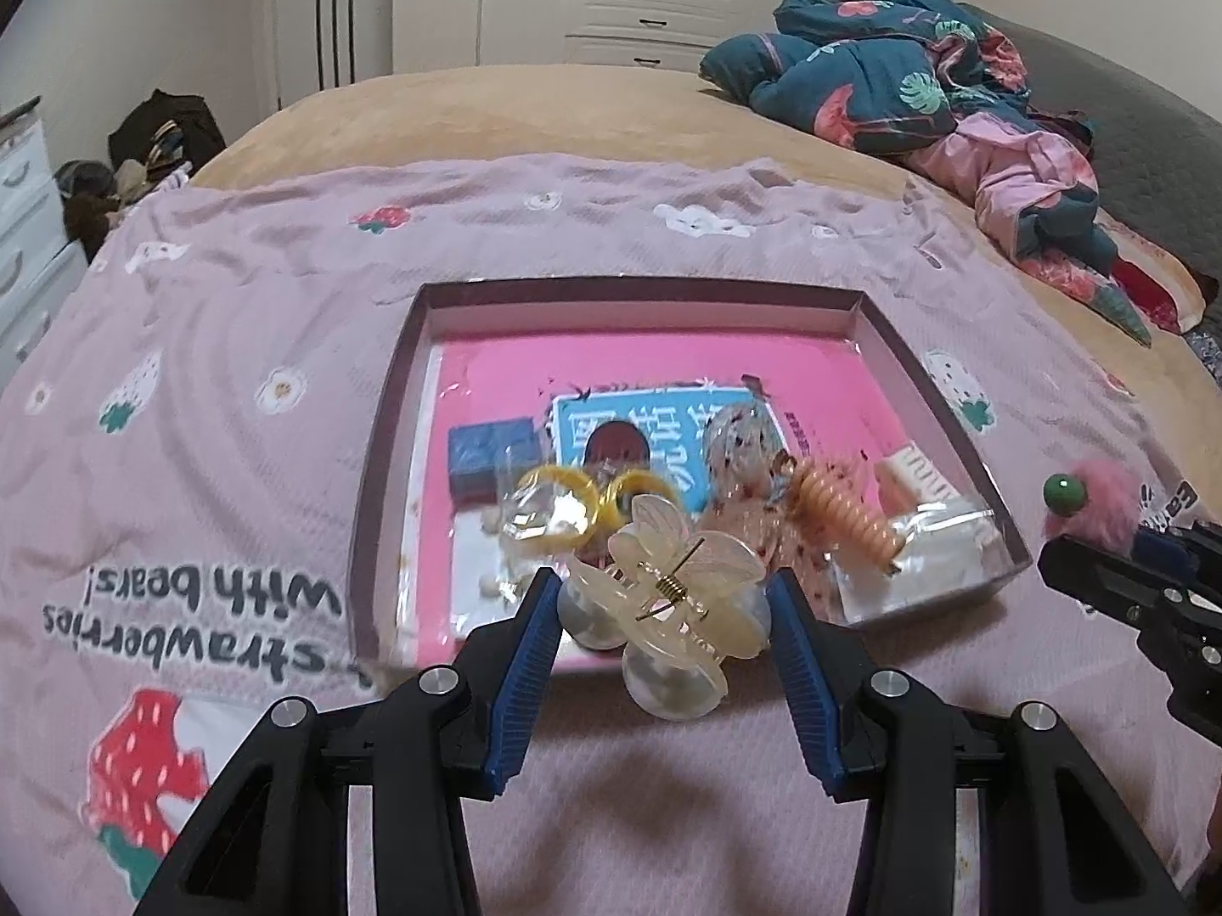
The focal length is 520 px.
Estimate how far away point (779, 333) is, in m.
0.355
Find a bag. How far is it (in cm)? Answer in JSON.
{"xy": [553, 507], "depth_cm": 20.6}
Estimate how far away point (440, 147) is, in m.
0.574
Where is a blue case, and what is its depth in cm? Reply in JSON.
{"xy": [489, 456], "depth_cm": 22.0}
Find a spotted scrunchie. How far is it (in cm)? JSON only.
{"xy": [744, 447], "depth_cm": 22.8}
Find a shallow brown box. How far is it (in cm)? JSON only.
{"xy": [646, 296], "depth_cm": 32.1}
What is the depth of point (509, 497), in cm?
20.2
